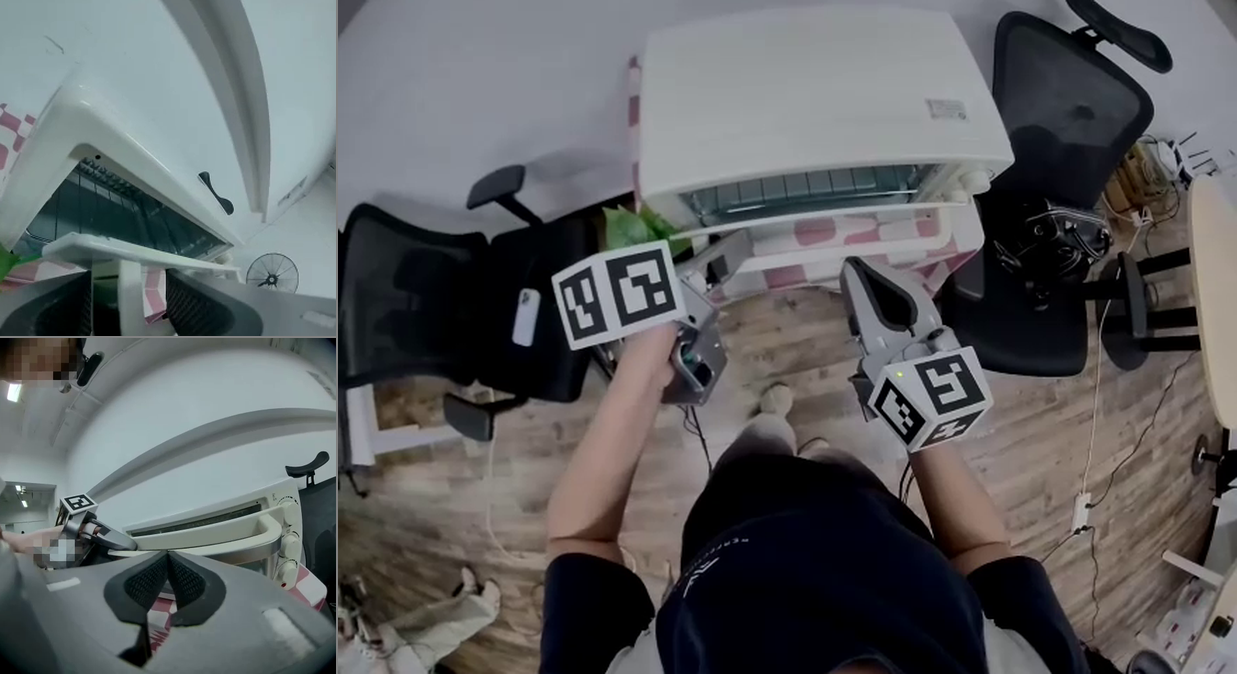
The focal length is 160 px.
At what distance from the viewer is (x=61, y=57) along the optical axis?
0.391m

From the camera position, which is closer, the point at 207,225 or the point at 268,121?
the point at 207,225

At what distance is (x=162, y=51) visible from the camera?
1.715ft

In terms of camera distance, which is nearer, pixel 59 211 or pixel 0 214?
pixel 0 214

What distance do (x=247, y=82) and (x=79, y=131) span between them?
2.756 feet

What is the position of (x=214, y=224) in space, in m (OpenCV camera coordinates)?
(0.053, 0.060, 0.177)

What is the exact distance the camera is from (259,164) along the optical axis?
4.094 feet

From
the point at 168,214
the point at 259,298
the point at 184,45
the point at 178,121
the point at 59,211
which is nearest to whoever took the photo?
the point at 259,298

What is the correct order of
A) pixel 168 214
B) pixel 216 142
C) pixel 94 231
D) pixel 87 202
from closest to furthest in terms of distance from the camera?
pixel 94 231 → pixel 87 202 → pixel 168 214 → pixel 216 142

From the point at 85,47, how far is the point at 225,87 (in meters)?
0.587

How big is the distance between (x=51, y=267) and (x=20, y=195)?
0.624 ft

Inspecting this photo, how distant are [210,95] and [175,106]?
0.568 ft

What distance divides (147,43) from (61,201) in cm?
54.0

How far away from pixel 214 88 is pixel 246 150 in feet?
1.863

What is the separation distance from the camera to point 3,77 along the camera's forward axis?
12.70 inches

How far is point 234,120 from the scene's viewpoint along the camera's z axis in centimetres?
89.1

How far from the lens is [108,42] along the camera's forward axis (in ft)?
1.411

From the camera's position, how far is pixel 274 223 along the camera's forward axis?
252.0 centimetres

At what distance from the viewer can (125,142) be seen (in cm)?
7.6

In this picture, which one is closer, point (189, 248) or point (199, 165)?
point (189, 248)

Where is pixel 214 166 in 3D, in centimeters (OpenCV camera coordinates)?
(29.5, -1.4, 106.7)

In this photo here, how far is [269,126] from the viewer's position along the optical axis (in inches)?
32.39

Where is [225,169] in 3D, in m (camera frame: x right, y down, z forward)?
(0.396, 0.006, 1.152)
